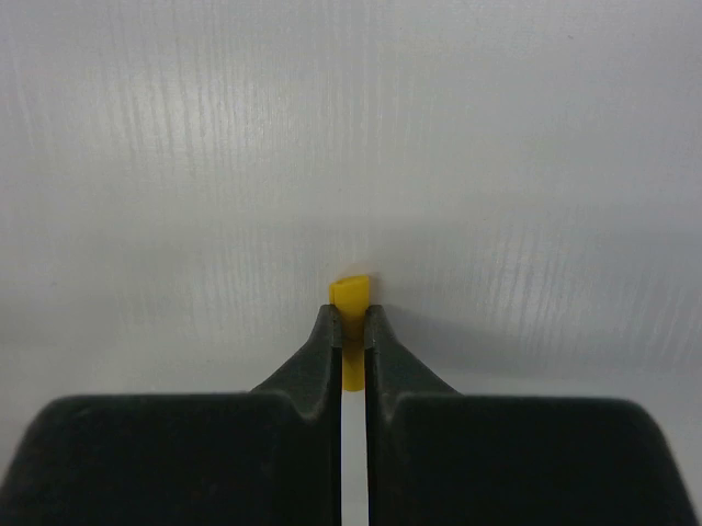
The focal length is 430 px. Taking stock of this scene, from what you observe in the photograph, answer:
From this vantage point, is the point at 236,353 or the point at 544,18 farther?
the point at 236,353

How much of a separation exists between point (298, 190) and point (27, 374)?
14.3 centimetres

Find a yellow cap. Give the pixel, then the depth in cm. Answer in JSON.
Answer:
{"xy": [350, 294], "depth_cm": 14.0}

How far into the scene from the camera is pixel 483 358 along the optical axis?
151 millimetres

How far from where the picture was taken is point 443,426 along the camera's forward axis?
33 mm

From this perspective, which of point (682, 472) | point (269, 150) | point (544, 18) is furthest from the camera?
point (682, 472)

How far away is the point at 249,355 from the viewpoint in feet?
0.53

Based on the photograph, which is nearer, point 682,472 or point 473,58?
point 473,58

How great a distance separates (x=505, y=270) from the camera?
0.460 feet

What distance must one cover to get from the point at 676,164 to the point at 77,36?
18.5 cm

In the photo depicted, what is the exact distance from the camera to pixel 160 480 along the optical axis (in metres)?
0.03

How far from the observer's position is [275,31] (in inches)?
4.93

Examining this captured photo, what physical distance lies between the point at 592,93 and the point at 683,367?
0.318 ft

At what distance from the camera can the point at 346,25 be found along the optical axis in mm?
123

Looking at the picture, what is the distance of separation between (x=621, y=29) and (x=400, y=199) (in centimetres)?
7.5

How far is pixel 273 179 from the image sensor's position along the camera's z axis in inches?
5.49

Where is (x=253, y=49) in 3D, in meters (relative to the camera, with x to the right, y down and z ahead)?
(-0.031, -0.065, 0.128)

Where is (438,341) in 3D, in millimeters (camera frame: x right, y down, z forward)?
(28, 25, 151)
